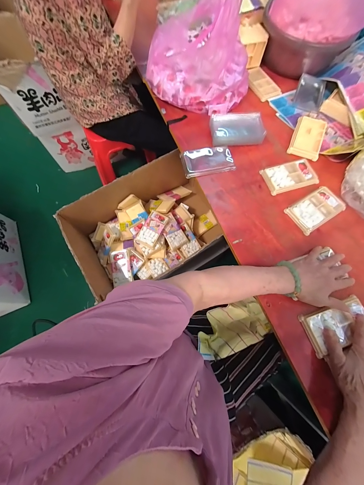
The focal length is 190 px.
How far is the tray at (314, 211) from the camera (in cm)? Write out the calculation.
Edges: (294, 223), (334, 195)
Actual size ≈ 12.0 cm
Apparent size = √((334 - 294)² + (223 - 195)²) = 49 px
Distance = focal length × actual size / apparent size = 190 × 12.0 / 49 = 46.5 cm
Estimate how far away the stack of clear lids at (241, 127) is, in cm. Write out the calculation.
Edges: (210, 130), (264, 128)
Actual size ≈ 15.4 cm
Apparent size = √((264 - 210)² + (130 - 128)²) = 54 px
Distance = focal length × actual size / apparent size = 190 × 15.4 / 54 = 54.2 cm
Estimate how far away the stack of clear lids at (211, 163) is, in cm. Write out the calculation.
Edges: (183, 165), (232, 156)
Actual size ≈ 13.4 cm
Apparent size = √((232 - 183)² + (165 - 156)²) = 50 px
Distance = focal length × actual size / apparent size = 190 × 13.4 / 50 = 50.9 cm
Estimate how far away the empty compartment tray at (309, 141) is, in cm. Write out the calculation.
Edges: (313, 118), (301, 157)
Actual size ≈ 11.8 cm
Apparent size = √((313 - 301)² + (157 - 118)²) = 41 px
Distance = focal length × actual size / apparent size = 190 × 11.8 / 41 = 54.7 cm
